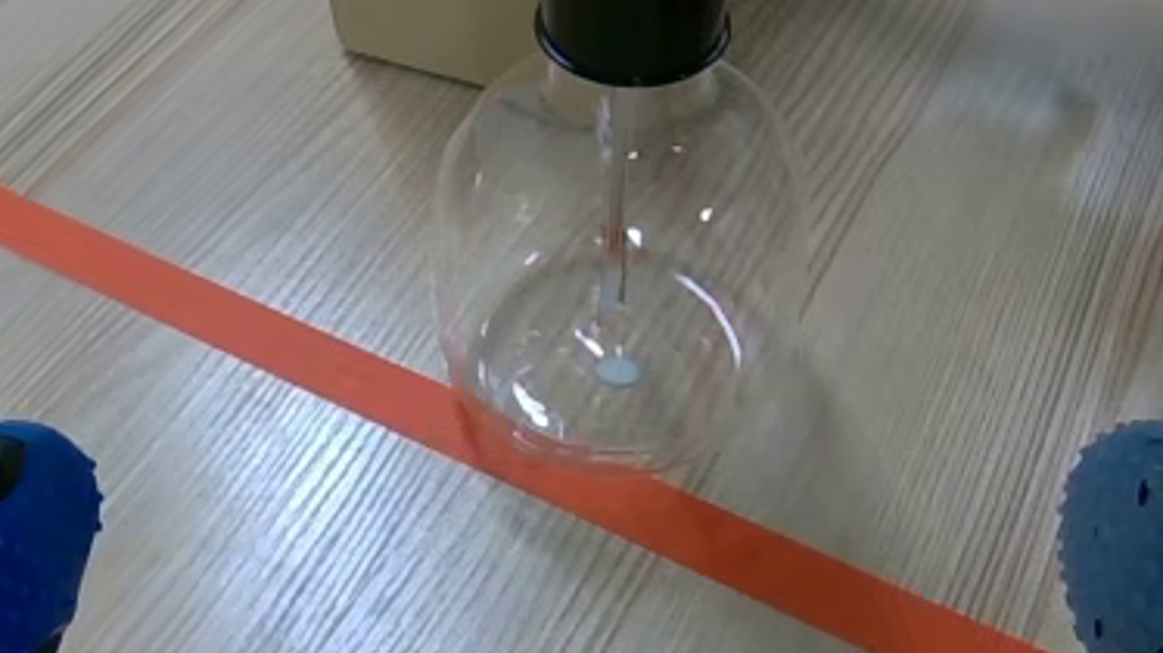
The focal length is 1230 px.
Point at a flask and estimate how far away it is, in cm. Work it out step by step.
Position in the image: (617, 197)
Opposite edges: (461, 125), (778, 125)
Size in the image = 778 − 461 = 317 px
Physical size ≈ 7.3 cm
Distance = focal length × physical size / size in the image = 1230 × 7.3 / 317 = 28.3 cm
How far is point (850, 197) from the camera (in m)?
0.377
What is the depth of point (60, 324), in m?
0.371
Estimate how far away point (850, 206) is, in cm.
37.4
